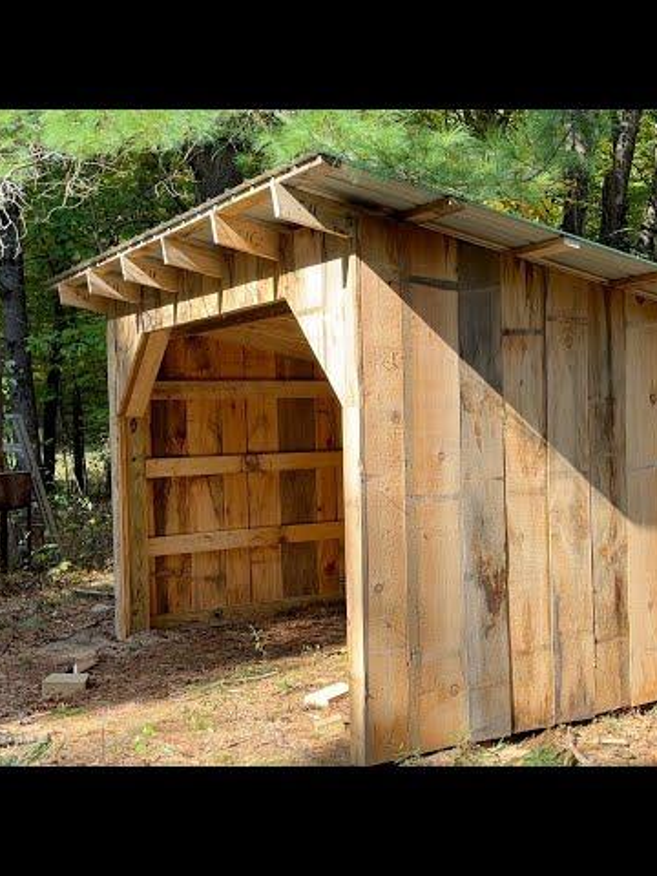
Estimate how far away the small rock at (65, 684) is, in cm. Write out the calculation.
Endpoints: (41, 685), (87, 685)
Actual span ≈ 28.5 cm
Apparent span = 87 - 41 = 46 px
Focal length ≈ 970 px
Distance from the camera = focal length * actual span / apparent span = 970 * 28.5 / 46 = 601.0 cm
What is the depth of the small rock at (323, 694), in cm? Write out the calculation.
Endpoints: (303, 706), (349, 686)
Actual span ≈ 28.1 cm
Apparent span = sqrt((349 - 303)^2 + (706 - 686)^2) = 50 px
Distance from the camera = focal length * actual span / apparent span = 970 * 28.1 / 50 = 545.1 cm
